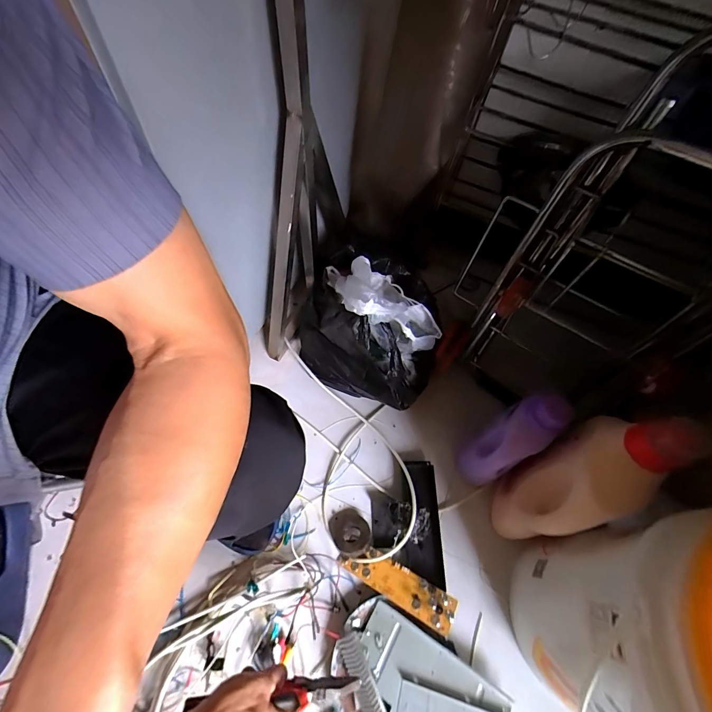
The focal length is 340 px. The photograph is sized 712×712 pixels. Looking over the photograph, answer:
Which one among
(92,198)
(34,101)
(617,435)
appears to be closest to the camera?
(34,101)

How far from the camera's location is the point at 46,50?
0.439 ft

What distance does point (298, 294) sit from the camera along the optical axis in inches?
34.36

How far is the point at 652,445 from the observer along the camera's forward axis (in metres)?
0.42

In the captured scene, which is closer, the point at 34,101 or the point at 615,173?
the point at 34,101

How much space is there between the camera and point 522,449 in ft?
1.82

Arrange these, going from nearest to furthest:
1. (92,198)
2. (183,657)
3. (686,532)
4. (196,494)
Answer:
1. (92,198)
2. (196,494)
3. (686,532)
4. (183,657)

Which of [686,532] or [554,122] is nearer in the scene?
[686,532]

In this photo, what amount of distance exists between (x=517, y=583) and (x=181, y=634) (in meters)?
0.56

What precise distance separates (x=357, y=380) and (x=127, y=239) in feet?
1.82

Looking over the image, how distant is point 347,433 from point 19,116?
66.4 cm

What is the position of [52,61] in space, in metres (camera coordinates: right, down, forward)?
(-0.120, -0.117, 0.136)

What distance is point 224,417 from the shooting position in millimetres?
199

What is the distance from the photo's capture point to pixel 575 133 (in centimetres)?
61.1

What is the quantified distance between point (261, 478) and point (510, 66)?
2.796 feet

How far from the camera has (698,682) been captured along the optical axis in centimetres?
27.8

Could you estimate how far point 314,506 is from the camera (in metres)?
0.66

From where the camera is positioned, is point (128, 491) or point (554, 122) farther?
point (554, 122)

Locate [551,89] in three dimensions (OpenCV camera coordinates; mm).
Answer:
(353, -481, 620)

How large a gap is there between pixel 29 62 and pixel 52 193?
0.149ft

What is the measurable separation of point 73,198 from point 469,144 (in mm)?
744

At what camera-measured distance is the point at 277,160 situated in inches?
21.39

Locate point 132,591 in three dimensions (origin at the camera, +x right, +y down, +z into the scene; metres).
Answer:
(-0.102, 0.107, 0.156)
